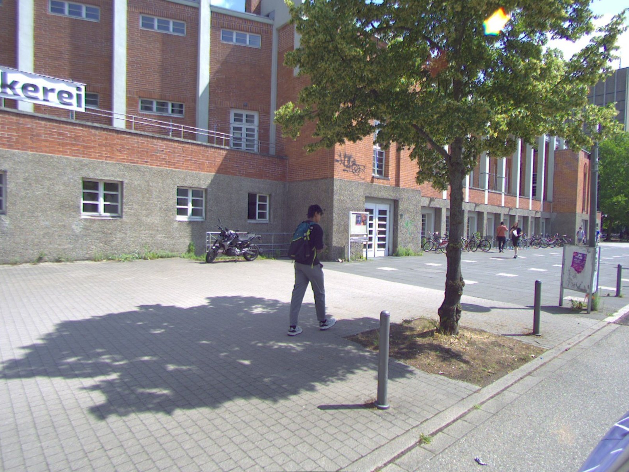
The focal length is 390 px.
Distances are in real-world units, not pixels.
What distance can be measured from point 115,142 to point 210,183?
11.3 feet

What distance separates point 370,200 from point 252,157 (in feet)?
17.3

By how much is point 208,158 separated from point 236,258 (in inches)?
149

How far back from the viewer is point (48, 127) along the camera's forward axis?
11156mm

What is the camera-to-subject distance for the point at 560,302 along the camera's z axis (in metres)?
8.39

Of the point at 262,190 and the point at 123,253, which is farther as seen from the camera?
the point at 262,190

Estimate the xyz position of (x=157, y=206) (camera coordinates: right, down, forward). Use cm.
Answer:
(-538, -97, 1329)

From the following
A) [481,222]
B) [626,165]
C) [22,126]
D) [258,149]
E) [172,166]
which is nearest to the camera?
[22,126]

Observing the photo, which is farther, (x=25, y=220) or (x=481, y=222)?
(x=481, y=222)

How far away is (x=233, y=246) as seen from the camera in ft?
42.6

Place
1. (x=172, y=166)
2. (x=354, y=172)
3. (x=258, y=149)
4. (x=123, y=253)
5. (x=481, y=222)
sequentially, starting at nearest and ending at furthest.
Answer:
(x=123, y=253)
(x=172, y=166)
(x=354, y=172)
(x=258, y=149)
(x=481, y=222)

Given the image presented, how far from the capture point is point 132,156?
12734mm

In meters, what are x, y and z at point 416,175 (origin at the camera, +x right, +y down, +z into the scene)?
(1.65, -0.93, 6.27)

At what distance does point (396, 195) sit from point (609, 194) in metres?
61.3

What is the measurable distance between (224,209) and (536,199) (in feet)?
100

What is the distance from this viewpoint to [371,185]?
16402 millimetres

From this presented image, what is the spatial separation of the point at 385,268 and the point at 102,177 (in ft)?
30.9

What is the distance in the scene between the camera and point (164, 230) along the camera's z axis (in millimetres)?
13517

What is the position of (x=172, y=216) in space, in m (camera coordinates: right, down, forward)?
(-4.97, -0.67, 13.66)

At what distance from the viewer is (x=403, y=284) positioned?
983cm

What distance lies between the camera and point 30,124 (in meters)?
10.9

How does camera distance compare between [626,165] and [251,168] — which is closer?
[251,168]

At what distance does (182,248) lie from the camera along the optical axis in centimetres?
1396
